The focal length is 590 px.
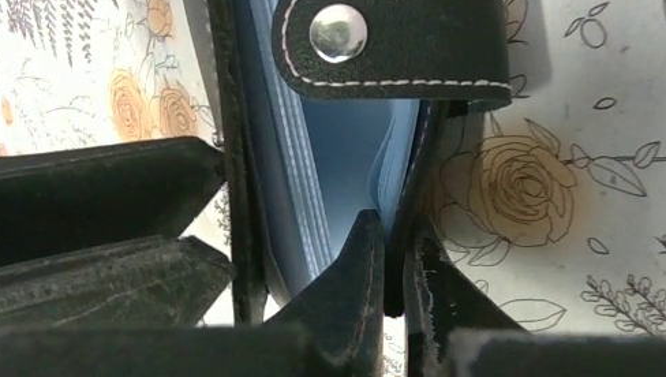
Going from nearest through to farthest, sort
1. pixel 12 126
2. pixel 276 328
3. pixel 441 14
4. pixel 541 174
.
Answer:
pixel 276 328 < pixel 441 14 < pixel 541 174 < pixel 12 126

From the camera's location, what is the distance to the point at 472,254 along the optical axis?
5.61 inches

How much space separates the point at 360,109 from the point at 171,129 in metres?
0.127

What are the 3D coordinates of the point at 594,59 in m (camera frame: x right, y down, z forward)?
(0.050, -0.024, 0.106)

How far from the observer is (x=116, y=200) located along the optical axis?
0.140 m

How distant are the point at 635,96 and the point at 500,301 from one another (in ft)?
0.198

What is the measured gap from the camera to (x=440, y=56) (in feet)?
0.334

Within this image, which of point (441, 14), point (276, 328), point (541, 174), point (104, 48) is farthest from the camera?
point (104, 48)

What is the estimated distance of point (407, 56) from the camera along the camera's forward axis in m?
0.103

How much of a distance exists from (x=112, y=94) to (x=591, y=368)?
0.871 ft

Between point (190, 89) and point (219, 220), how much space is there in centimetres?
4.9

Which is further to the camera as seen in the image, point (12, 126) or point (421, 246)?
point (12, 126)

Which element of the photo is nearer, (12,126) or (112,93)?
(112,93)

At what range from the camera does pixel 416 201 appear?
0.406ft

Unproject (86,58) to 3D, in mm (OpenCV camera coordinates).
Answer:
(-110, -59, 278)

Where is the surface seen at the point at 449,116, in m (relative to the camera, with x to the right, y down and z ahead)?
(0.026, -0.016, 0.127)

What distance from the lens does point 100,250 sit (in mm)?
107

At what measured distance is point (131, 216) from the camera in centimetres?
14.3

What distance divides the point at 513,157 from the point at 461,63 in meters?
0.033

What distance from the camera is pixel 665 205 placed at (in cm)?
10.4

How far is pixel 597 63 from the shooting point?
0.347 ft

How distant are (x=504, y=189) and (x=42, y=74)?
10.96 inches

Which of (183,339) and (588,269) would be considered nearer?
(183,339)
